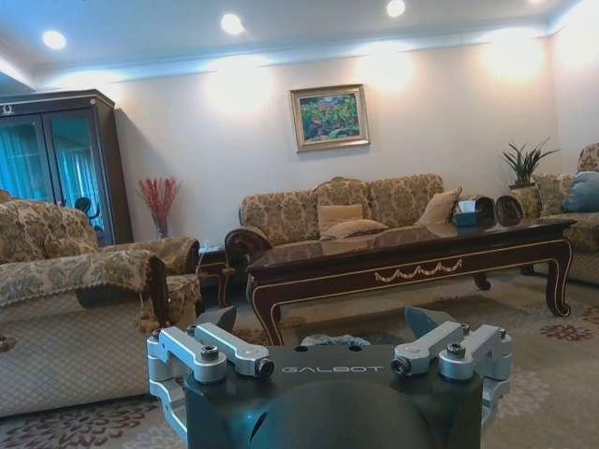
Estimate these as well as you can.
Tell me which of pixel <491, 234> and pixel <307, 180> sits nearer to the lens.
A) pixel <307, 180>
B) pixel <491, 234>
B
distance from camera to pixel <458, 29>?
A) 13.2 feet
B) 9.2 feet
A
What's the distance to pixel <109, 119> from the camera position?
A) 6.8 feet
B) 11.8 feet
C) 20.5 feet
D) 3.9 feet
B
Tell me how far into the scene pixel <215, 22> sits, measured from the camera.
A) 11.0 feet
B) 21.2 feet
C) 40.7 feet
A
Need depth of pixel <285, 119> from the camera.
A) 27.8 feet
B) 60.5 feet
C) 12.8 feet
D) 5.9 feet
C
